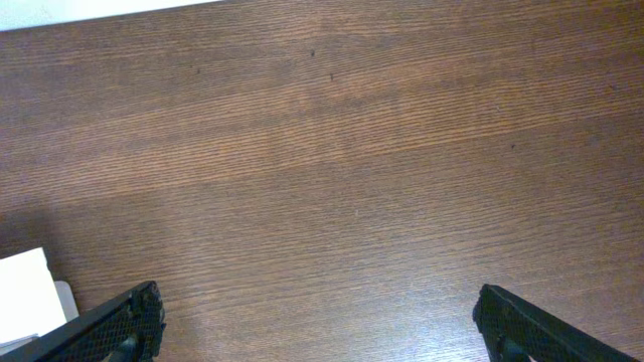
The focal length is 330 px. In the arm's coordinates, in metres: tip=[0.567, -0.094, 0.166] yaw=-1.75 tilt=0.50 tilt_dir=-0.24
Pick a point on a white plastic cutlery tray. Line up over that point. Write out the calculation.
White plastic cutlery tray: pixel (26, 292)
Spot straight below the gripper: (312, 238)
Offset right in the picture ≈ -0.214 m
Offset up in the picture ≈ -0.041 m
Picture right, in the arm's axes = (cos(yaw), sin(yaw)) = (cos(-1.75), sin(-1.75)) = (-0.178, -0.984)
Picture up, in the arm's axes = (-sin(yaw), cos(yaw)) = (0.984, -0.178)
Move = offset right × picture right + offset up × picture up = -0.214 × (-0.178, -0.984) + (-0.041) × (0.984, -0.178) = (-0.002, 0.218) m
Goal = tip + move = (0.567, -0.094) + (-0.002, 0.218) = (0.565, 0.124) m
Distance to move = √((-0.002)² + 0.218²) = 0.218 m
Already lined up (within 0.02 m)? 0.218 ≥ 0.02, so no
